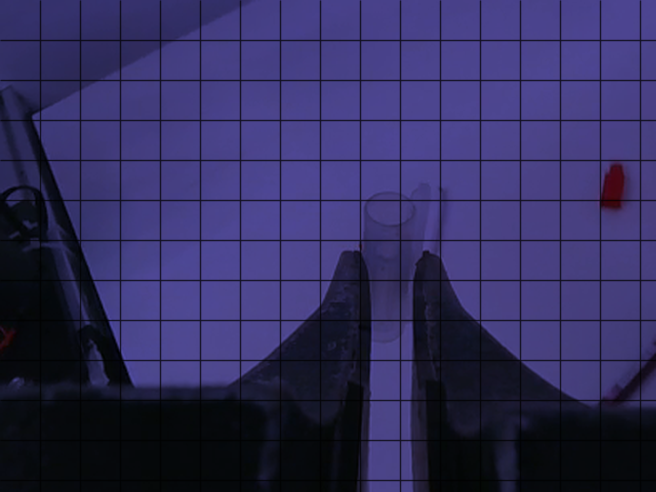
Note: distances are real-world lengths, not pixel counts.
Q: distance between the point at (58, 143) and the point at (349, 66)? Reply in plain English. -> The point at (349, 66) lies at a distance from the point at (58, 143) of about 11.0 in.
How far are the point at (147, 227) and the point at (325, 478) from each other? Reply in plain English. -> The segment joining the point at (147, 227) and the point at (325, 478) has a length of 18.4 in.
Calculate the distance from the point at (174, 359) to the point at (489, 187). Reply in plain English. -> The point at (174, 359) and the point at (489, 187) are 9.2 in apart.
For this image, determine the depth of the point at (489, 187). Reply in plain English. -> The distance from the camera to the point at (489, 187) is 16.6 in.
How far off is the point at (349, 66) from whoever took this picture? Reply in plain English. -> In camera coordinates, the point at (349, 66) has a depth of 21.8 in.
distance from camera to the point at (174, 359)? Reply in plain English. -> The point at (174, 359) is at a depth of 16.4 in.
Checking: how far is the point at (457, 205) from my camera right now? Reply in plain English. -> The depth at the point at (457, 205) is 16.6 in.
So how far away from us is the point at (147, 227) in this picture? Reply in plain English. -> The distance between the lens and the point at (147, 227) is 19.7 in.
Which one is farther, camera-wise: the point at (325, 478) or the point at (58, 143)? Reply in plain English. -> Depth comparison of the point at (325, 478) and the point at (58, 143): the farther is the point at (58, 143).
